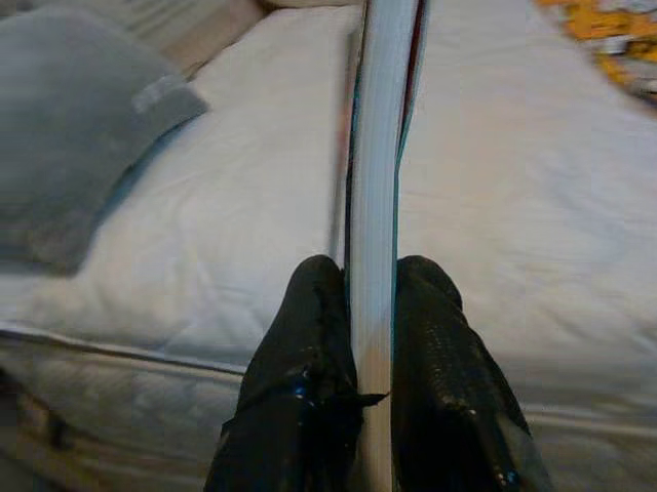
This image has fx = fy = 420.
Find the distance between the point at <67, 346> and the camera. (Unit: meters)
0.472 m
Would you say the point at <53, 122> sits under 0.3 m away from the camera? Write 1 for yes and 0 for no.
0
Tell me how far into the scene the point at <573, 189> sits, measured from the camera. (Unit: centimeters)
45.3 cm
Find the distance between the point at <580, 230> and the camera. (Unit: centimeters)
40.7 cm
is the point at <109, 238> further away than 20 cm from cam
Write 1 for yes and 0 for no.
1
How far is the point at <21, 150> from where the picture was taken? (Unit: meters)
0.432 m
